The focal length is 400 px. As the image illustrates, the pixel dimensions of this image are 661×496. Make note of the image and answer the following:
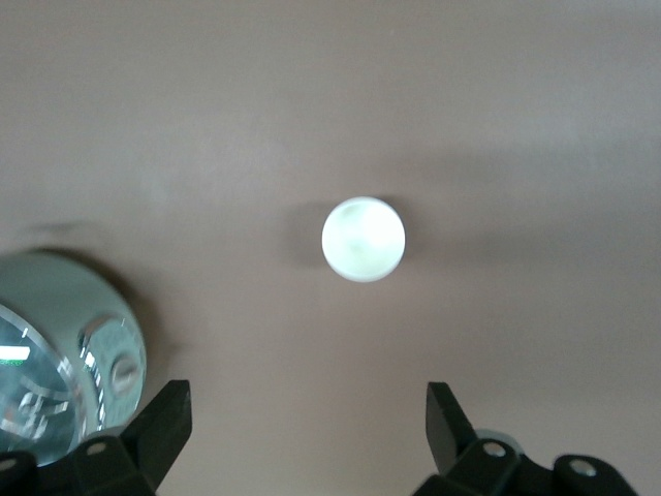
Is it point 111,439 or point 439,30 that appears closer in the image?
point 111,439

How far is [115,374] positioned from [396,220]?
0.315 meters

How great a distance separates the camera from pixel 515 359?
483 millimetres

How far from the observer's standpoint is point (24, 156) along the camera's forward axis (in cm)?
44.7

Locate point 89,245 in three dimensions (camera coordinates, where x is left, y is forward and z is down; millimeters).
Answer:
(287, 466, -8)

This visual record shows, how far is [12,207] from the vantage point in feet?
1.504

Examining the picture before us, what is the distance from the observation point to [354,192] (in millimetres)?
447

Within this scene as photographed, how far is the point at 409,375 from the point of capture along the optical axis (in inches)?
19.30

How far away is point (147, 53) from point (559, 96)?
1.445ft

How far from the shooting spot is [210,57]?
42.2cm

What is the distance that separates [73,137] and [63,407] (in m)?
0.284

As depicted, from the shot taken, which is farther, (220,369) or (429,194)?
(220,369)

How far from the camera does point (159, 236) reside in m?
0.462

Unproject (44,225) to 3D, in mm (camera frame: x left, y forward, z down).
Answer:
(337, 462, -31)

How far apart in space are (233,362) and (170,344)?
0.080m

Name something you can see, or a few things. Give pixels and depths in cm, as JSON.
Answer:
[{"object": "cup", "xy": [364, 238], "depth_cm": 38.2}, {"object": "cooker", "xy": [57, 350], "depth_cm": 35.3}]

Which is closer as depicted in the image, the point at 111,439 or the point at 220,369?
the point at 111,439

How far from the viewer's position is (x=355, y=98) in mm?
427
